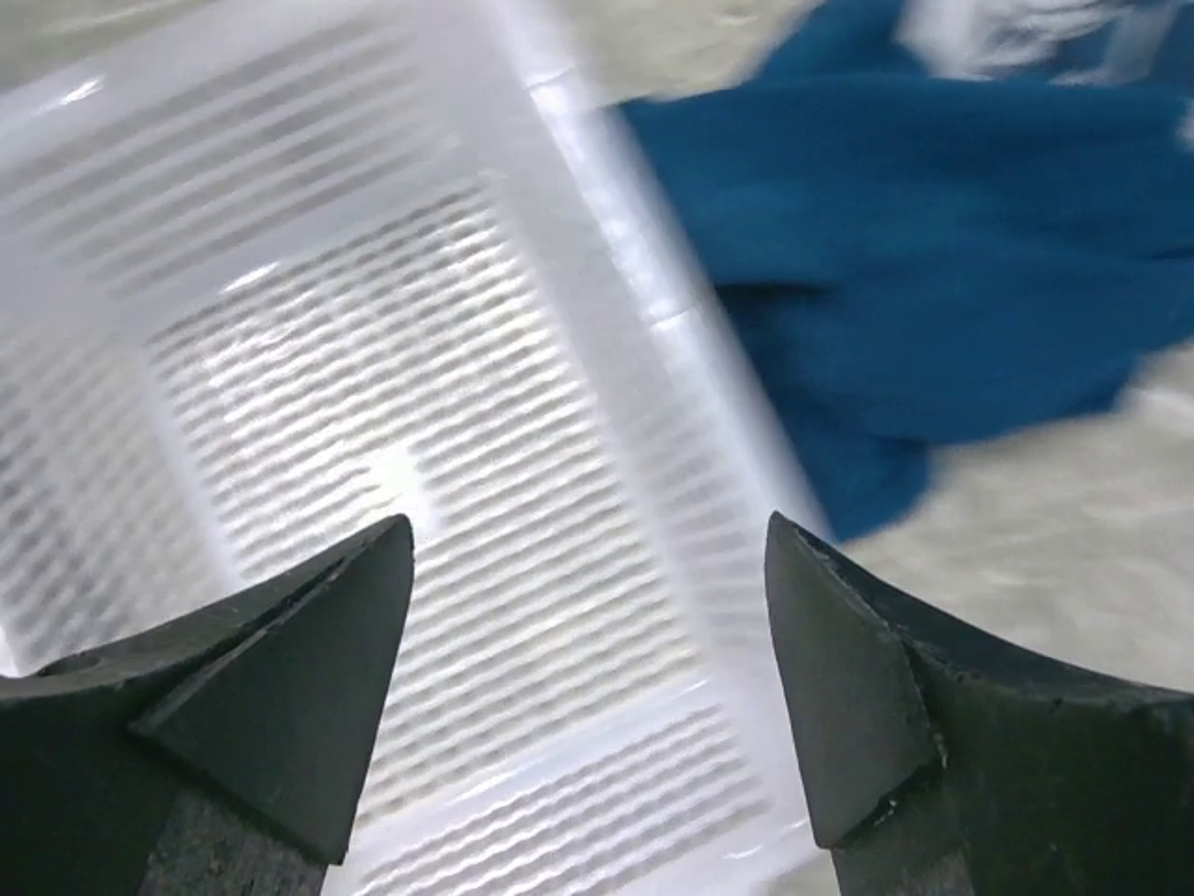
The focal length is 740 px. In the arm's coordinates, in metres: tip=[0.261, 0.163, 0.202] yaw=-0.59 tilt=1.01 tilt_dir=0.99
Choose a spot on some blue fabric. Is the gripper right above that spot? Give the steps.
Blue fabric: at (946, 262)
Going straight down, the gripper lands at: (612, 539)
Error right in the image ≈ 0.130 m
Error up in the image ≈ 0.105 m
Image right, in the arm's axes = (cos(yaw), sin(yaw)) = (cos(-0.59), sin(-0.59)) = (0.831, -0.556)
Image up, in the arm's axes = (-sin(yaw), cos(yaw)) = (0.556, 0.831)
Move = error right * image right + error up * image up = 0.130 * (0.831, -0.556) + 0.105 * (0.556, 0.831) = (0.166, 0.015) m
Goal = tip + move = (0.261, 0.163) + (0.166, 0.015) = (0.427, 0.178) m
Distance to move = sqrt(0.166^2 + 0.015^2) = 0.167 m
Lined up (within 0.02 m)? 0.167 >= 0.02, so no
